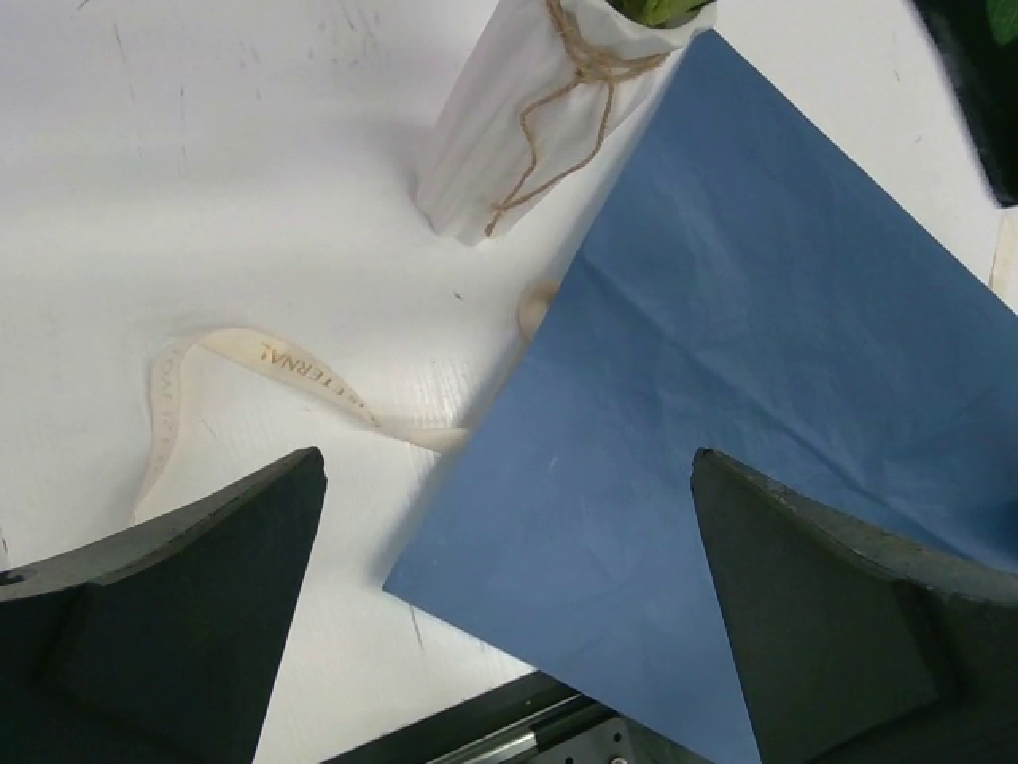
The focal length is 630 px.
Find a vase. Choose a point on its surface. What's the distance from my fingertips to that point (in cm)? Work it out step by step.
Where the fingertips would meet: pixel (505, 463), depth ≈ 14.9 cm
Vase: pixel (489, 166), depth ≈ 33.4 cm
Forward = object depth - fingertip depth = 33.4 - 14.9 = 18.5 cm
Right of the fingertips ≈ -1.1 cm
Down from the fingertips ≈ -13.8 cm
Straight-line distance = √(forward² + right² + down²) = √(18.5² + (-1.1)² + (-13.8)²) = 23.1 cm
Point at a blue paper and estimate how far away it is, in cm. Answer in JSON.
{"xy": [754, 309], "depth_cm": 53.2}
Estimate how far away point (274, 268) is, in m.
0.400
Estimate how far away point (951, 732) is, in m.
0.065
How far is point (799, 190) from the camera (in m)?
0.561
